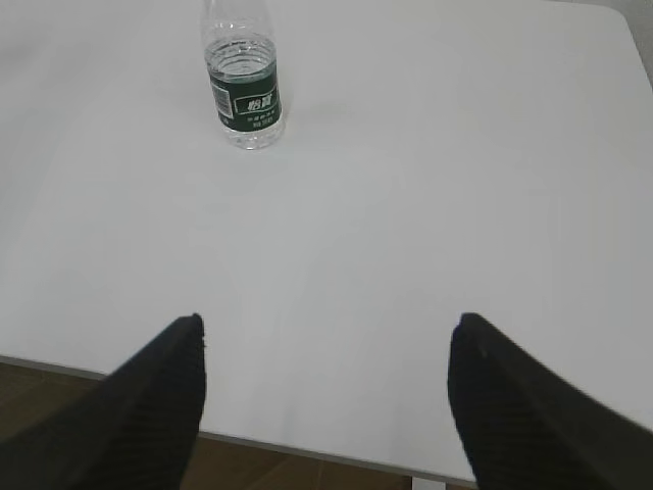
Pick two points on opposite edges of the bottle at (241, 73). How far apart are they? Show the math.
Physical size ≈ 5.8 cm
Opposite edges: (208, 76), (276, 70)
Size in pixels = √((276 − 208)² + (76 − 70)²) = 68 px
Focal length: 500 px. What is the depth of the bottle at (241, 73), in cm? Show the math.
Depth = focal length × physical size / size in pixels = 500 × 5.8 / 68 = 42.6 cm
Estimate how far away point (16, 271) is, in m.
0.388
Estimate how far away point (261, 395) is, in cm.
33.4
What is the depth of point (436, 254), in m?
0.406
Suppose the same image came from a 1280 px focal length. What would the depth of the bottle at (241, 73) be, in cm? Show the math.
Depth = focal length × physical size / size in pixels = 1280 × 5.8 / 68 = 109.2 cm
